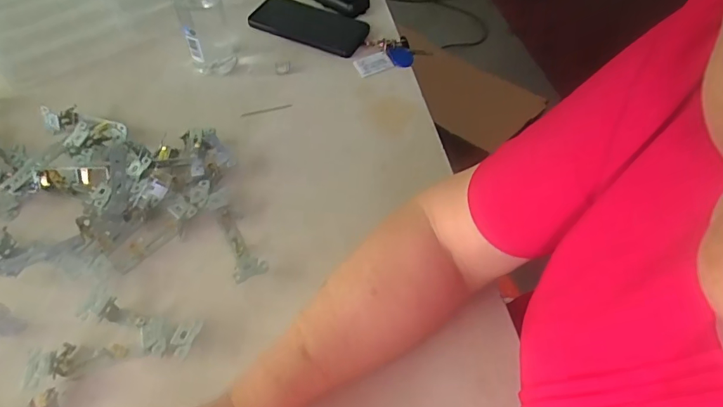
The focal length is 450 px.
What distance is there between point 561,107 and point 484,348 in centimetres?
21.5

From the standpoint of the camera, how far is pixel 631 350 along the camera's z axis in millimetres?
241

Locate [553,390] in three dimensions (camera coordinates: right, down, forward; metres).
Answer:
(0.117, 0.114, 0.275)

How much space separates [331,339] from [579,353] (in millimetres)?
167

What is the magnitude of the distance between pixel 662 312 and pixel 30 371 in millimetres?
441

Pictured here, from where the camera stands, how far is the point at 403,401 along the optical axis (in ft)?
1.180

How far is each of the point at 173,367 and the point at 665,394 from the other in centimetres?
35.0

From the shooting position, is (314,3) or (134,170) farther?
(314,3)

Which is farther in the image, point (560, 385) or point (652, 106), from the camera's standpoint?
point (560, 385)

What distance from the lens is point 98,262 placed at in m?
0.414

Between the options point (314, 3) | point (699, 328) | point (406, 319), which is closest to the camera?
point (699, 328)

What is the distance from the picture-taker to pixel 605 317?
0.252 metres

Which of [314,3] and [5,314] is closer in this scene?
[5,314]

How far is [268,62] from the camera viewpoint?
0.609 m

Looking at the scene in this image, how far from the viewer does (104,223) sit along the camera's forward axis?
43.5 cm

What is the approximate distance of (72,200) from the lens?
1.537ft

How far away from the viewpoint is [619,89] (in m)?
0.248

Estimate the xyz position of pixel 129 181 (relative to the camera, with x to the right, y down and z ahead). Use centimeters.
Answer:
(-24.0, -2.3, 46.5)

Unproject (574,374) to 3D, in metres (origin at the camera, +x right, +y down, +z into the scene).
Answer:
(0.125, 0.101, 0.265)

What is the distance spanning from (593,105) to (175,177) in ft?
1.319

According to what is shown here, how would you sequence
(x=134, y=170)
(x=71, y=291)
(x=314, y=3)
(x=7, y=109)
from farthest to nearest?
(x=314, y=3) > (x=7, y=109) > (x=134, y=170) > (x=71, y=291)

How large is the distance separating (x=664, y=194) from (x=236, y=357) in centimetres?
32.9

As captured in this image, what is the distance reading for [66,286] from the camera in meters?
0.408
